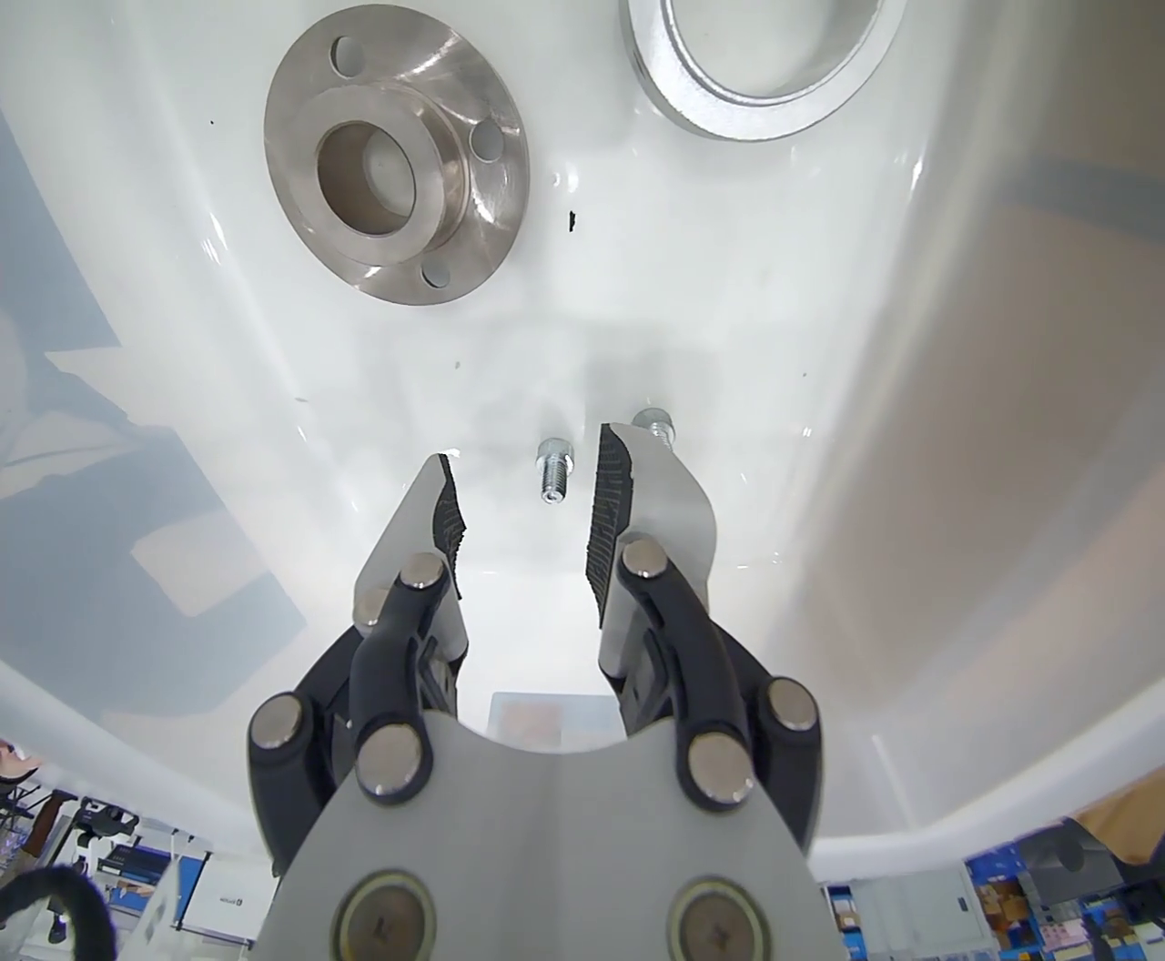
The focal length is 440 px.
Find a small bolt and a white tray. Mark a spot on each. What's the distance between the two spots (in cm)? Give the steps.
Small bolt: at (554, 470), depth ≈ 14.1 cm
White tray: at (910, 346), depth ≈ 11.3 cm
Gap in the image plane ≈ 10.4 cm
Depth gap = 14.1 - 11.3 = 2.8 cm
Total distance = √(gap in the image plane² + depth gap²) = √(10.4² + 2.8²) = 10.8 cm
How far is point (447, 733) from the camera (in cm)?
6.1
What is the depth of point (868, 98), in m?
0.084
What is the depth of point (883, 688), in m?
0.122
